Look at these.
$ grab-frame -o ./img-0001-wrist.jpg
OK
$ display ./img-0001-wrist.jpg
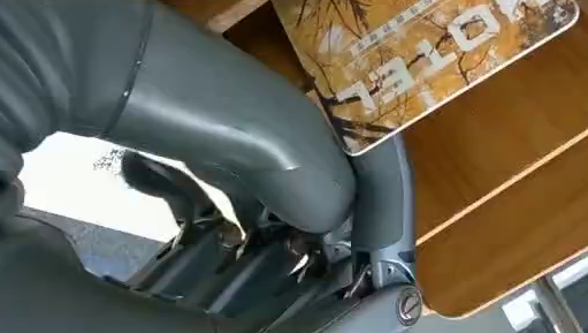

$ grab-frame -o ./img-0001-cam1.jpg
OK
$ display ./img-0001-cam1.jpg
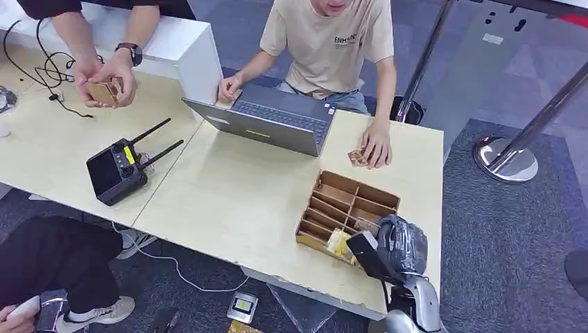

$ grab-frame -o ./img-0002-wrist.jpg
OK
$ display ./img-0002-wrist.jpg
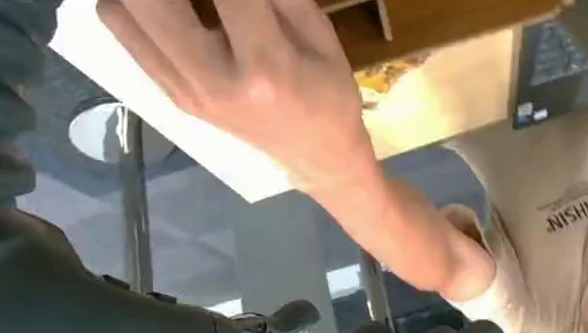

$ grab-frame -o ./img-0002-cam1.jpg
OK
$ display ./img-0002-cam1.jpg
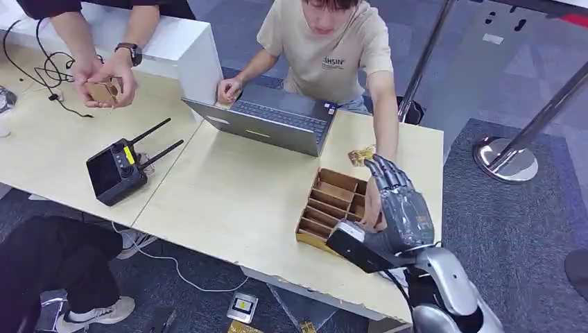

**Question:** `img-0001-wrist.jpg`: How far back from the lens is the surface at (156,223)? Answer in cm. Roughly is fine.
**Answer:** 27

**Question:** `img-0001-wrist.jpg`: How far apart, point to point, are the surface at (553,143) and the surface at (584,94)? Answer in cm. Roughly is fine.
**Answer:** 2

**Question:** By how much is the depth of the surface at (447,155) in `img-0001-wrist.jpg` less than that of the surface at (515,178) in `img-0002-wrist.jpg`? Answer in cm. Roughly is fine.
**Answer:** 47

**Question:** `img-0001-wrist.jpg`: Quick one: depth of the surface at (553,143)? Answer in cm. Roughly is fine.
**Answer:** 16

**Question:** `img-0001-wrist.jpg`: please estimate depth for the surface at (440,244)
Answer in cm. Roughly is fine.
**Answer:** 19

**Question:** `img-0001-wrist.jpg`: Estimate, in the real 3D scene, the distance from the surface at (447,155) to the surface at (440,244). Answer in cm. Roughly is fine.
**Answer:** 4

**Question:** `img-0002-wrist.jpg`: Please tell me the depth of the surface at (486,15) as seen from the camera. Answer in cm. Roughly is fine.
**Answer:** 27

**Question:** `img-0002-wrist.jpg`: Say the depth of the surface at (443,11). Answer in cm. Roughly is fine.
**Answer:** 28

